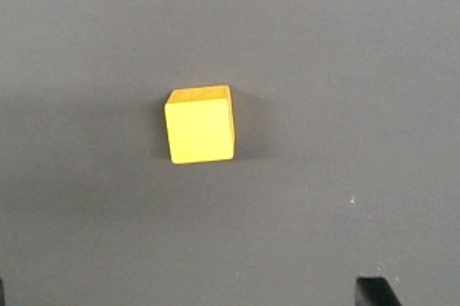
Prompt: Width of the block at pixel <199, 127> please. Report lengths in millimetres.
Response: about 56 mm

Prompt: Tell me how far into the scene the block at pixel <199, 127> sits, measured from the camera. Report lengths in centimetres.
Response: about 47.7 cm

